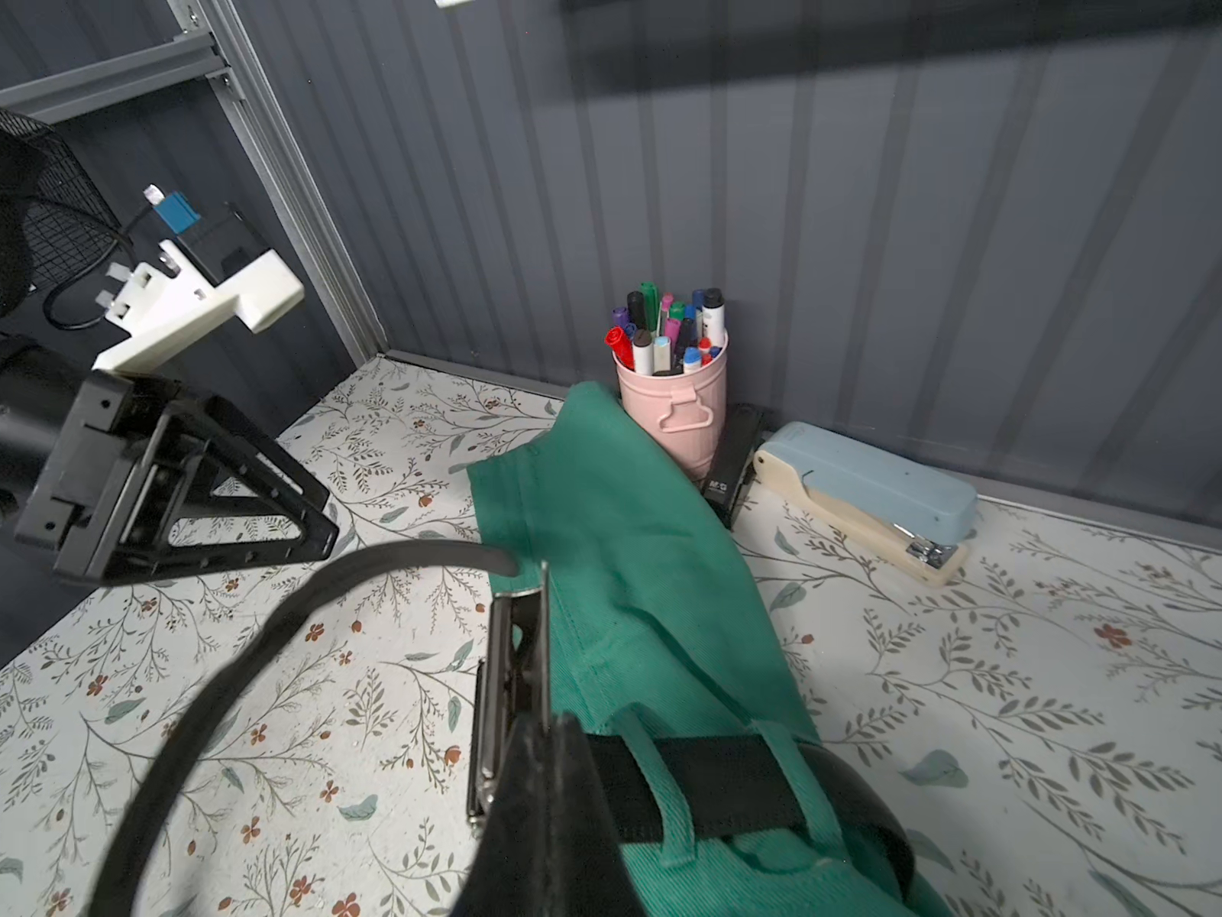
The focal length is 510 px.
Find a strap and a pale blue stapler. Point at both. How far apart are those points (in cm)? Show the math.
Strap: pixel (725, 769), depth: about 20.5 cm
Pale blue stapler: pixel (903, 507), depth: about 34.2 cm
Difference in the image plane: about 18.5 cm
Depth difference = 34.2 - 20.5 = 13.7 cm
Total distance = sqrt(difference in the image plane^2 + depth difference^2) = sqrt(18.5^2 + 13.7^2) = 23.0 cm
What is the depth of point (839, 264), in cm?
38.8
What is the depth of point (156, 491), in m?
0.19
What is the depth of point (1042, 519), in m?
0.37
